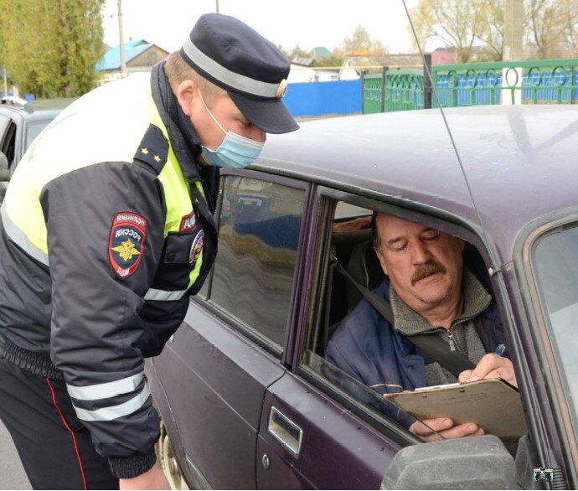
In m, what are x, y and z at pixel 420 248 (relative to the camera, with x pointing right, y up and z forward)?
(0.39, -0.01, 2.37)

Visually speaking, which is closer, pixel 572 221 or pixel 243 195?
pixel 572 221

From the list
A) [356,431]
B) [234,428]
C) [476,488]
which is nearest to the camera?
[476,488]

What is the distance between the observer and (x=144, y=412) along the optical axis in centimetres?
188

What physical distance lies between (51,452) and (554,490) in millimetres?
1467

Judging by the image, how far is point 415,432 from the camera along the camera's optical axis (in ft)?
6.03

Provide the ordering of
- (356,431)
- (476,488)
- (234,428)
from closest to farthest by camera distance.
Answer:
(476,488) < (356,431) < (234,428)

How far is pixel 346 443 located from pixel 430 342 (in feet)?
1.85

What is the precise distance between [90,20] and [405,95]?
441 inches

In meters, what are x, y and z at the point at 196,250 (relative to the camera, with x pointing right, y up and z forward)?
(-0.24, -0.01, 2.09)

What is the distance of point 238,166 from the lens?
224 cm

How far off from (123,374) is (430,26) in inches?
252

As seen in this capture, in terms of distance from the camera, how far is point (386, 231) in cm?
244

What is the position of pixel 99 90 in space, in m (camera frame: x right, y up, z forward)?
(-0.53, 0.43, 2.23)

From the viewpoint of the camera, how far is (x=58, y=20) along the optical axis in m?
21.8

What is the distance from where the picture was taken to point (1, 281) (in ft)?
7.17

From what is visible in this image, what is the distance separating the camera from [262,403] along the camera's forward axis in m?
2.23

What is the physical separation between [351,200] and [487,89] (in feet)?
37.0

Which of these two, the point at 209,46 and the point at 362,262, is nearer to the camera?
the point at 209,46

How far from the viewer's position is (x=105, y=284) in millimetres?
1738

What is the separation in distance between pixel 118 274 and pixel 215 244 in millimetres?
547

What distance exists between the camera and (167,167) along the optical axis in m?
1.94

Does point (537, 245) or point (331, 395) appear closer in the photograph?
point (537, 245)
